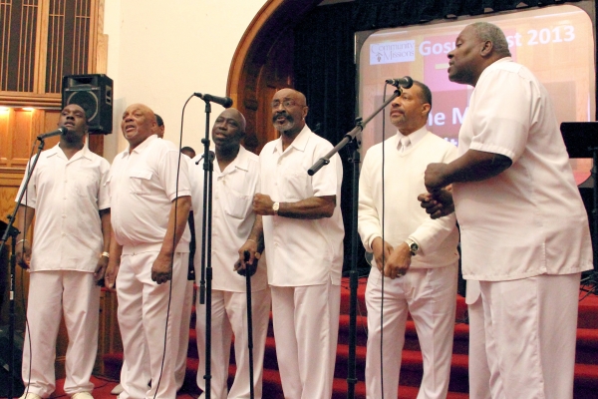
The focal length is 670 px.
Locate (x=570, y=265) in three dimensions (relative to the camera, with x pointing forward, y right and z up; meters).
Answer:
(2.11, 0.86, -0.21)

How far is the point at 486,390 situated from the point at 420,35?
4279 mm

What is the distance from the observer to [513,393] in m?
2.10

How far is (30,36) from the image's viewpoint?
616cm

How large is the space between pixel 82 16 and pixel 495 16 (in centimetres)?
379

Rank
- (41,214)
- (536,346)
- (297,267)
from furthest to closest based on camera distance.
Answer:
(41,214) → (297,267) → (536,346)

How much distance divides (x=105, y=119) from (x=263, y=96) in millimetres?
1541

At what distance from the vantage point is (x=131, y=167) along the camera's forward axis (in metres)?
3.86

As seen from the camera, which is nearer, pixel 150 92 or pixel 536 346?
pixel 536 346

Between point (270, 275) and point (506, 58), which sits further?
point (270, 275)

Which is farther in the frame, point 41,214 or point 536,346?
point 41,214

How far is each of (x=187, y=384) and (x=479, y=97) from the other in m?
2.97

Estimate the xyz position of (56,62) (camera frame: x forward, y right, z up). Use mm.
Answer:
(6176, -2240, 1265)

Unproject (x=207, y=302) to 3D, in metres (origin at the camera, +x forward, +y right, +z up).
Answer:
(2.97, -0.40, -0.46)

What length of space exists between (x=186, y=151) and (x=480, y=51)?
3788 millimetres

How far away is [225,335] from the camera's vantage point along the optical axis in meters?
3.88

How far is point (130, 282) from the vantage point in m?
3.84

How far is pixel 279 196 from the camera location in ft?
11.2

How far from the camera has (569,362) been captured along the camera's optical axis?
2.11m

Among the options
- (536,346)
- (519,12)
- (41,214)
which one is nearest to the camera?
(536,346)

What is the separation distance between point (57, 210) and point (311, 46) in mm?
3478

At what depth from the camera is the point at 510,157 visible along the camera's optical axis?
2.07 metres

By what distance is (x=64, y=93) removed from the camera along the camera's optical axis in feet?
19.2
